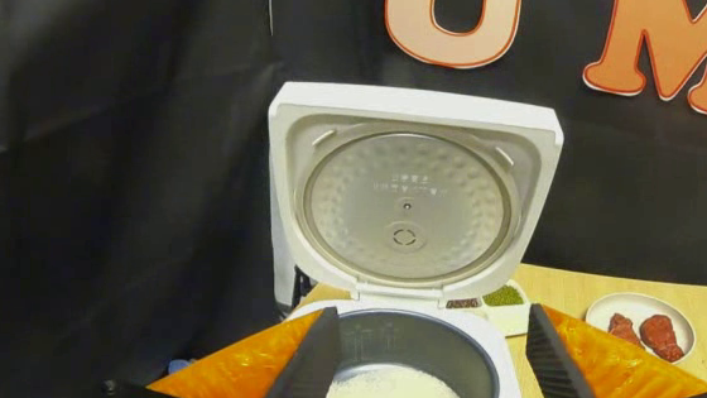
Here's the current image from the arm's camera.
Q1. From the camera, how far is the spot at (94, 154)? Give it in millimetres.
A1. 591 millimetres

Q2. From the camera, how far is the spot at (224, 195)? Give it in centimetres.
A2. 98 centimetres

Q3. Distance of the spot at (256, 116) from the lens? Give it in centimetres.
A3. 102 centimetres

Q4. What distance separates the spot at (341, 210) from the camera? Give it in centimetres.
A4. 39 centimetres

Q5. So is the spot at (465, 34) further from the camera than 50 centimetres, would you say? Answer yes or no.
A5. Yes

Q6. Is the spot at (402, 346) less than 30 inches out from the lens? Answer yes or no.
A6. Yes

